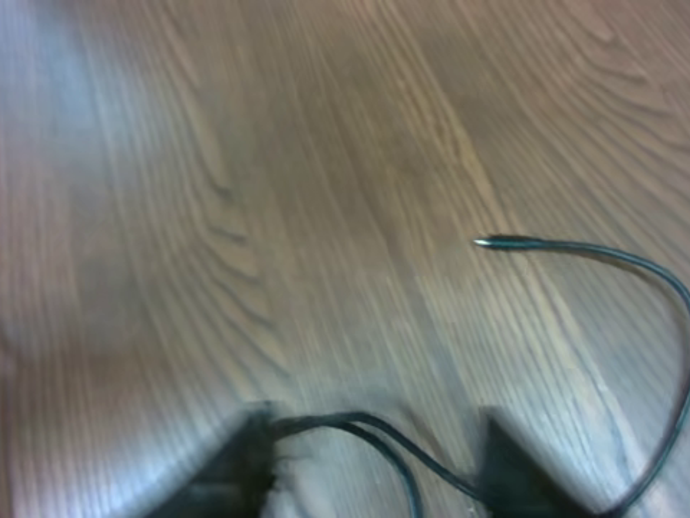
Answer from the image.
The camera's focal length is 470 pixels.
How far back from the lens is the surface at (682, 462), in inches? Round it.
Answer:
9 in.
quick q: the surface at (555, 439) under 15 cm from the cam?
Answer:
Nope.
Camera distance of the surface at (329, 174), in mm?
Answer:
318 mm.
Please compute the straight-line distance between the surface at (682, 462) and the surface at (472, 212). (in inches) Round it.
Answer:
7 in.
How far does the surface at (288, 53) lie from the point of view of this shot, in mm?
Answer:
357 mm.
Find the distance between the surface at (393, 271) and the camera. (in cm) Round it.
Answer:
29 cm.
